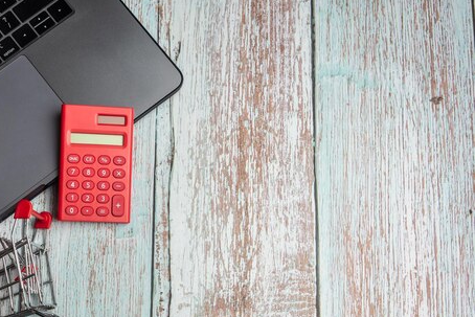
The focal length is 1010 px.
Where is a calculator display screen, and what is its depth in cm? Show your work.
Location: (97, 139)
Edge pixels: (70, 138), (123, 140)
Apparent span = √((123 - 70)² + (140 - 138)²) = 53 px
Physical span ≈ 4.5 cm
Depth = focal length × physical span / apparent span = 1010 × 4.5 / 53 = 85.8 cm
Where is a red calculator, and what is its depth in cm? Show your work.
Location: (95, 163)
Edge pixels: (93, 221), (97, 107)
Apparent span = √((97 - 93)² + (221 - 107)²) = 114 px
Physical span ≈ 9.5 cm
Depth = focal length × physical span / apparent span = 1010 × 9.5 / 114 = 84.2 cm
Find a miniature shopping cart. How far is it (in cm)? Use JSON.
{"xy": [3, 298], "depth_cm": 83.5}
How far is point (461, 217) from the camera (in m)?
0.879
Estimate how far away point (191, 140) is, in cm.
87.7
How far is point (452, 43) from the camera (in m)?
0.900
